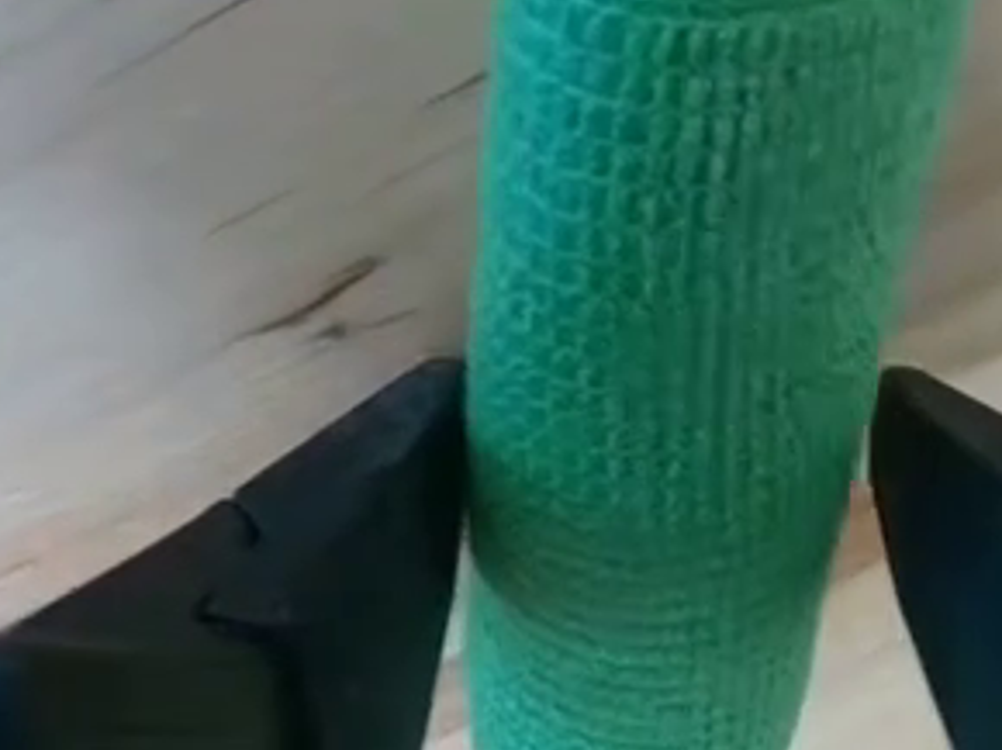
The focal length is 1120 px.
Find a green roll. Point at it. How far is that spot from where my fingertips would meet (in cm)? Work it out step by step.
Where the fingertips would meet: at (685, 423), depth ≈ 11.0 cm
Green roll: at (699, 219), depth ≈ 8.1 cm
Forward = object depth - fingertip depth = 8.1 - 11.0 = -2.9 cm
Right of the fingertips ≈ -0.2 cm
Down from the fingertips ≈ -2.0 cm
Straight-line distance = √(forward² + right² + down²) = √((-2.9)² + (-0.2)² + (-2.0)²) = 3.5 cm
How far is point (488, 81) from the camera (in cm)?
9.3
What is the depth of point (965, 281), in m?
0.113
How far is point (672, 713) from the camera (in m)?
0.100
